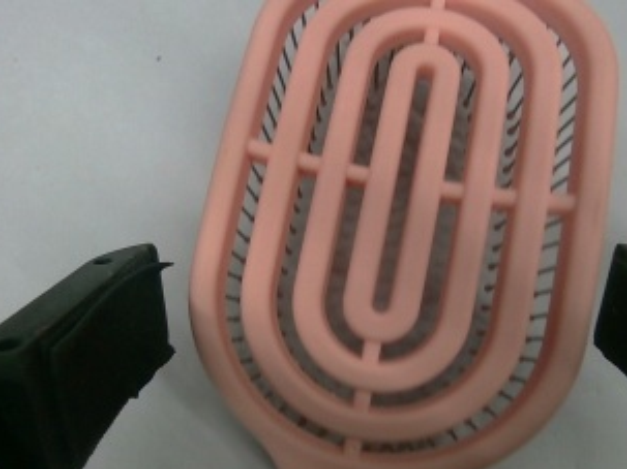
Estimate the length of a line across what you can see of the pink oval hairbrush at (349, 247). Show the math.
Real size ≈ 7.5 cm
Edge pixels: (197, 247), (601, 247)
Size in the image = 601 - 197 = 404 px
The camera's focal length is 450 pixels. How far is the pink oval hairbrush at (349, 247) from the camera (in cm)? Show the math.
Distance from the camera = focal length · real size / size in the image = 450 · 7.5 / 404 = 8.4 cm
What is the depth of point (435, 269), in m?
0.118
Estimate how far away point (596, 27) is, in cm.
9.0
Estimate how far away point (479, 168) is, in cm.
8.6
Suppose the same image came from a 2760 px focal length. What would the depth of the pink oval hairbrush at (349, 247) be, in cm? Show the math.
Distance from the camera = focal length · real size / size in the image = 2760 · 7.5 / 404 = 51.2 cm
